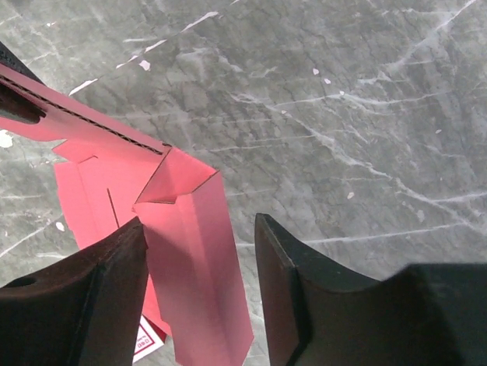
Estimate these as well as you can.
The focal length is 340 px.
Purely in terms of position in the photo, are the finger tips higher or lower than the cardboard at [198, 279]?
Higher
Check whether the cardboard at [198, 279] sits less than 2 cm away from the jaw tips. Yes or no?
No
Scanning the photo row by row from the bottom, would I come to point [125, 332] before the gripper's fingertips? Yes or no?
Yes
